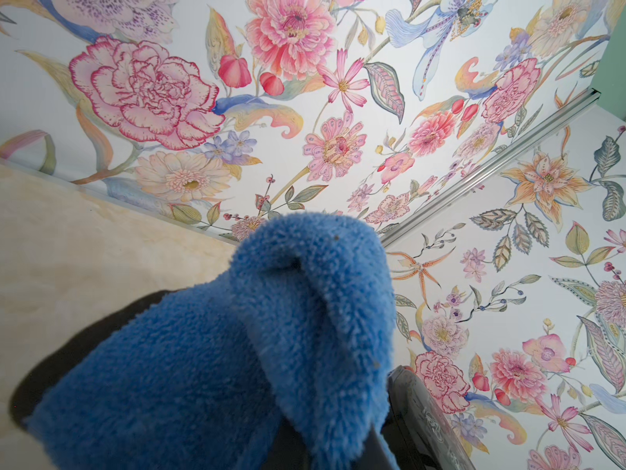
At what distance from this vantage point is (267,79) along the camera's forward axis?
0.367 m

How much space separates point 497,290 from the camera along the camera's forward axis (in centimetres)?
73.1

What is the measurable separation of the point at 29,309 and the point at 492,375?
90.7 centimetres

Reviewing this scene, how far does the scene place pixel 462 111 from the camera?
58.0cm

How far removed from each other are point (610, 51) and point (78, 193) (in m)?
1.147

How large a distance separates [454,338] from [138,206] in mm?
835

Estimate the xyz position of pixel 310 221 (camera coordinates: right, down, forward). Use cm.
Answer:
(-0.1, -0.3, 6.2)

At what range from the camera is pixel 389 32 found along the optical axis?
38.1cm

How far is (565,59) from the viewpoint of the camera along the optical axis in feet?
1.893

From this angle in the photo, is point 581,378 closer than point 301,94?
No

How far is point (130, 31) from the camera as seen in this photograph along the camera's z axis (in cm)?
28.0

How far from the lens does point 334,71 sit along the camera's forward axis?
39.4 cm

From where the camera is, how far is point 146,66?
30.7 centimetres

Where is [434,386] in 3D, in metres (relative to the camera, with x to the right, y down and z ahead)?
(0.354, 0.411, 0.755)

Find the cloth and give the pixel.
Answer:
(280, 345)

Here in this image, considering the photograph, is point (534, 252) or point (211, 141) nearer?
point (211, 141)

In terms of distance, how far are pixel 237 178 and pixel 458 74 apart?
464 millimetres

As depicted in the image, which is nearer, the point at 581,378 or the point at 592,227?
the point at 581,378
